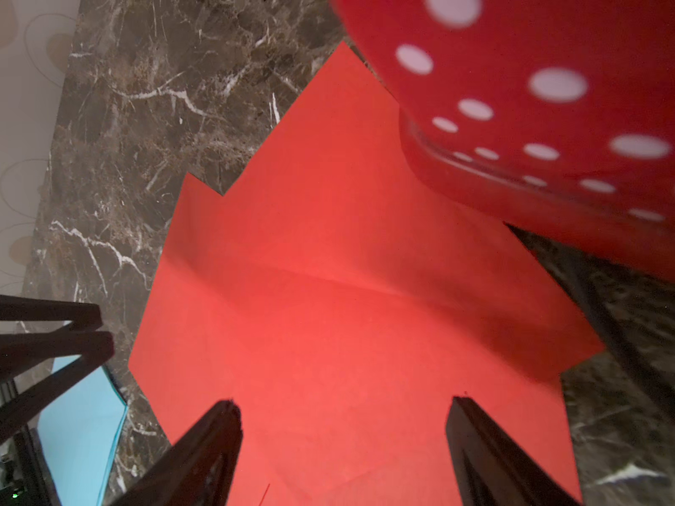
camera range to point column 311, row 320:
17.0 centimetres
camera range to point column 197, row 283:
23.2 centimetres
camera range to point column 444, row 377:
12.9 centimetres
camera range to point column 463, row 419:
8.4 centimetres
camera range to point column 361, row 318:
15.2 centimetres
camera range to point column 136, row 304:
28.3 centimetres
